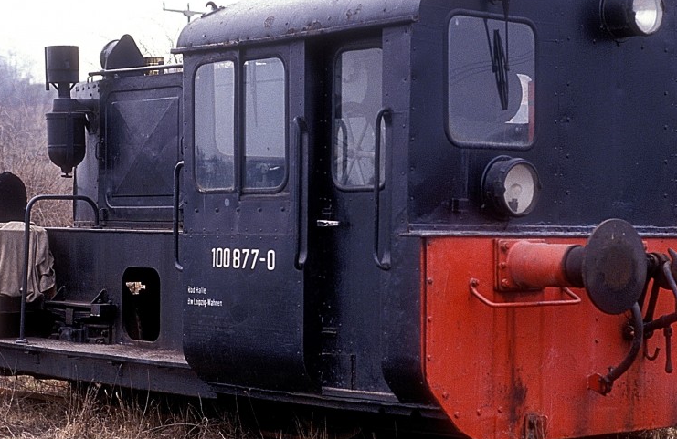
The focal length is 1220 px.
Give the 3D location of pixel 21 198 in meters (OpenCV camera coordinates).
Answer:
(-2.87, -0.19, 11.23)

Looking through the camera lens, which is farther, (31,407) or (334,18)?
(31,407)

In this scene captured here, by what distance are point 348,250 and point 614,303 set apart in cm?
153

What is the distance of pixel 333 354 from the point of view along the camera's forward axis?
267 inches

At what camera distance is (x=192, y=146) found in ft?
25.2

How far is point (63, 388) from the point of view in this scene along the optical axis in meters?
11.2

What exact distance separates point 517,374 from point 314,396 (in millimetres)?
1207

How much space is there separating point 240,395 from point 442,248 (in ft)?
6.51

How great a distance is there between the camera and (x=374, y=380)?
256 inches

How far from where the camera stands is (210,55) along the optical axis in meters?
7.50

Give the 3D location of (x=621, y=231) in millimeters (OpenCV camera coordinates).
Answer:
(1373, 58, 5873)

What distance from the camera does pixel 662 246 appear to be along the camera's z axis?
6.84 meters

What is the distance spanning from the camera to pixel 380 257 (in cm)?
623

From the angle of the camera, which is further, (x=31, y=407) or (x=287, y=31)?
(x=31, y=407)

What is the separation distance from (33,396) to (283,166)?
4.51 metres

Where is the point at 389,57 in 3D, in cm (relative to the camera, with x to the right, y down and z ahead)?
(26, -83, 621)

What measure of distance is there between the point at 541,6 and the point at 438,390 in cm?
222

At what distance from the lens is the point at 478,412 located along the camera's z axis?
240 inches

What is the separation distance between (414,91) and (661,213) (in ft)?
6.34

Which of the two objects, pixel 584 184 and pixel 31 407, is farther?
pixel 31 407

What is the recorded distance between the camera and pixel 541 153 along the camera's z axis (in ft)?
21.7
